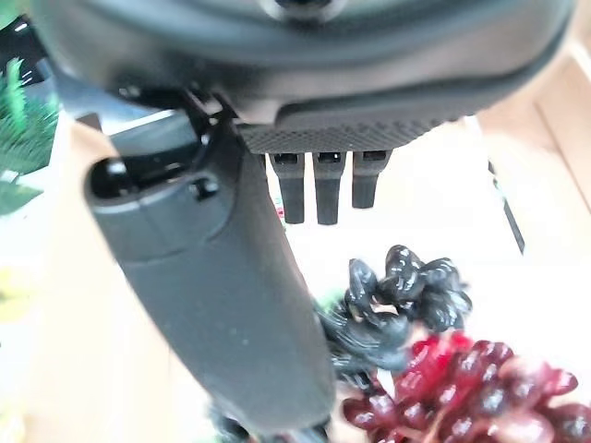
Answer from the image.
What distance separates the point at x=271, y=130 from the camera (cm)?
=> 7.3cm
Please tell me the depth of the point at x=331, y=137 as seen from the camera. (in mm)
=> 81mm
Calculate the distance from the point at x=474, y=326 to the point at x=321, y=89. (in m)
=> 0.185m
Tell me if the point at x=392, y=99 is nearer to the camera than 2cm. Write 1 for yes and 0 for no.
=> 0
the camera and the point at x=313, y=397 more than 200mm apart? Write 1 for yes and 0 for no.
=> 0
